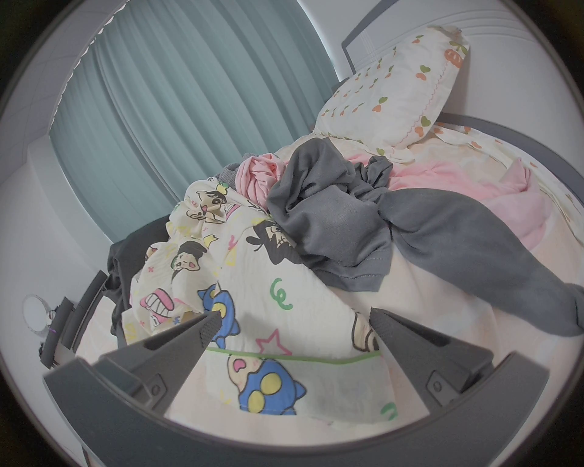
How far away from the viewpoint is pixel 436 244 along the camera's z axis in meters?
0.089

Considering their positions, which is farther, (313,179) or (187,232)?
(187,232)

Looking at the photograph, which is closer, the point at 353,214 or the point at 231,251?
the point at 353,214

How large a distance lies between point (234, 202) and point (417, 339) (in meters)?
0.195

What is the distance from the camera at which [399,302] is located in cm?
9.4

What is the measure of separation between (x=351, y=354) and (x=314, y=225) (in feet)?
0.280

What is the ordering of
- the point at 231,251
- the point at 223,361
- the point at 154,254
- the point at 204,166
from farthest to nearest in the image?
the point at 204,166
the point at 154,254
the point at 231,251
the point at 223,361

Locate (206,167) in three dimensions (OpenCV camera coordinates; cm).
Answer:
(-71.4, -55.4, 116.9)

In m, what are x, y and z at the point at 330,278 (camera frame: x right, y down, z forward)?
(0.034, 0.039, 0.133)

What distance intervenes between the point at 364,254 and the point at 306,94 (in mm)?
1370

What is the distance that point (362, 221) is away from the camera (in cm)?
10.7

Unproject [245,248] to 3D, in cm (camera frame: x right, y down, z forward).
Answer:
(-3.7, 1.2, 12.2)

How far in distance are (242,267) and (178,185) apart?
1577 millimetres

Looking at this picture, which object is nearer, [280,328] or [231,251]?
[280,328]

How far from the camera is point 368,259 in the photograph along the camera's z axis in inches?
4.47

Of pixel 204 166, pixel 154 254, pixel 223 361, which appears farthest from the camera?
pixel 204 166

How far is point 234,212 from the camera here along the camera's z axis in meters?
0.153

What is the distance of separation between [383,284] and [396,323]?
0.168 feet

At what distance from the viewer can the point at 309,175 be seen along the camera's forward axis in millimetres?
127

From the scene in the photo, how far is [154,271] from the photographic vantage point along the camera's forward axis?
16.3 cm

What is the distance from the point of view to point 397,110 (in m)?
0.221

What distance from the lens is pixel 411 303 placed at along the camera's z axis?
0.089 metres

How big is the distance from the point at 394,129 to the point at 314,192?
0.267m
